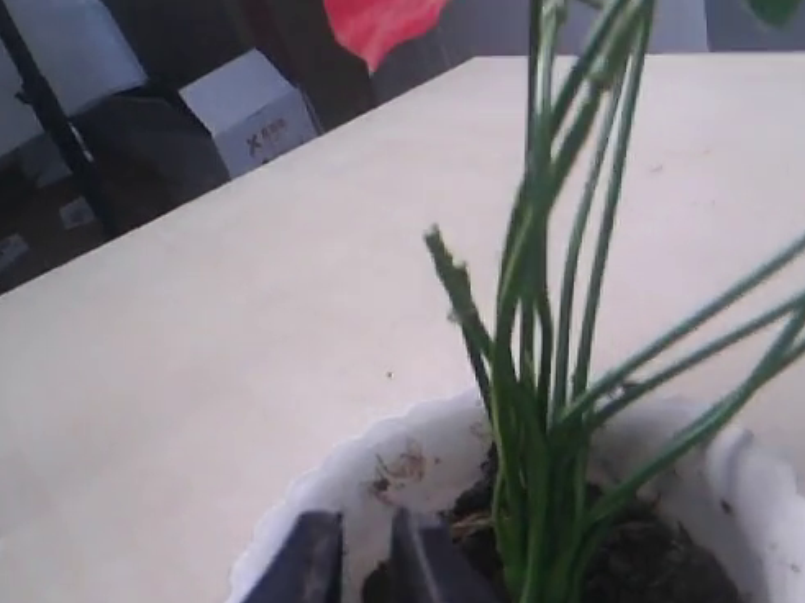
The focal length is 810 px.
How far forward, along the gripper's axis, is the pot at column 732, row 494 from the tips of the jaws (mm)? 57 millimeters
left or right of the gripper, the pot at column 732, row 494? right
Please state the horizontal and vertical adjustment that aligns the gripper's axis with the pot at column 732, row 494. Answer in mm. 82 millimeters to the right, 22 millimeters down
